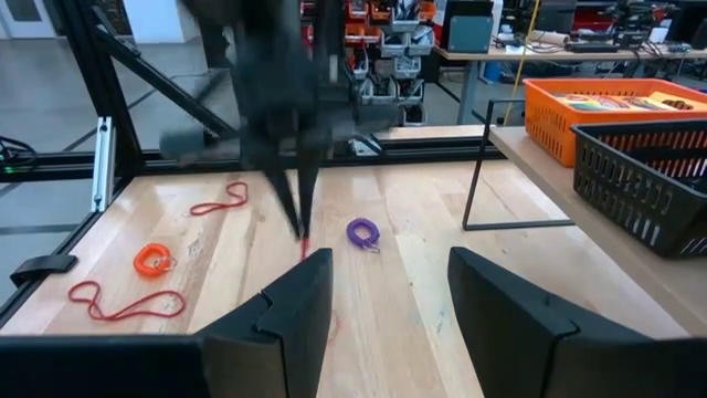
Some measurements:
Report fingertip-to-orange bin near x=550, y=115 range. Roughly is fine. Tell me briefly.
approx 30 centimeters
